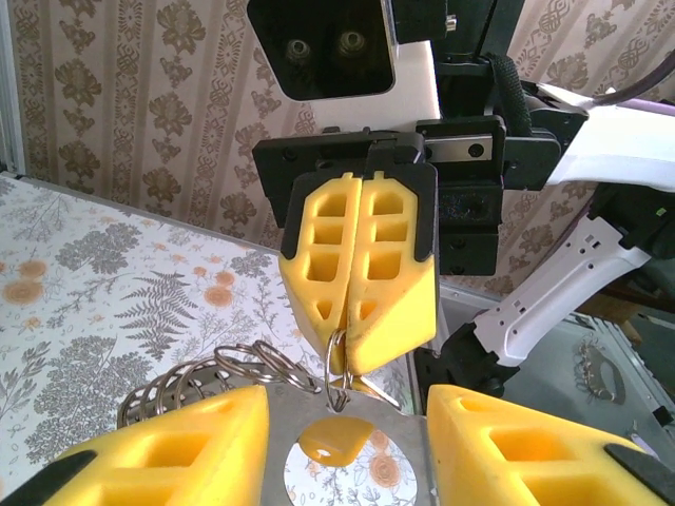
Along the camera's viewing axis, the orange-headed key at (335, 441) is 13.5 centimeters out.
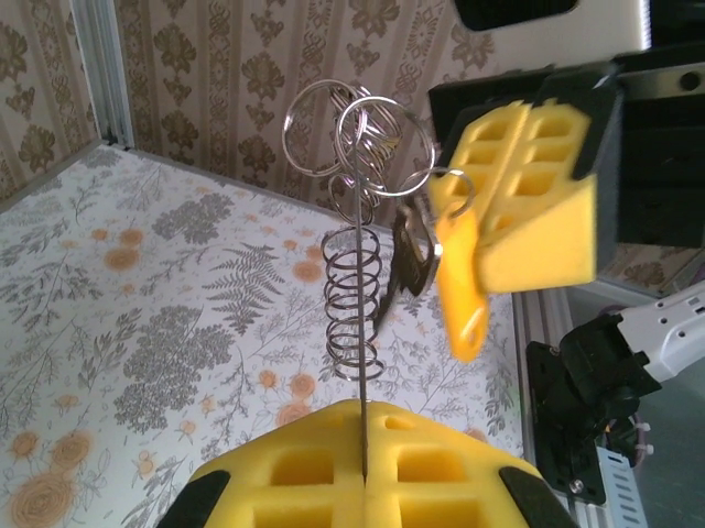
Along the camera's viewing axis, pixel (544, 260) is 12.1 centimeters out.
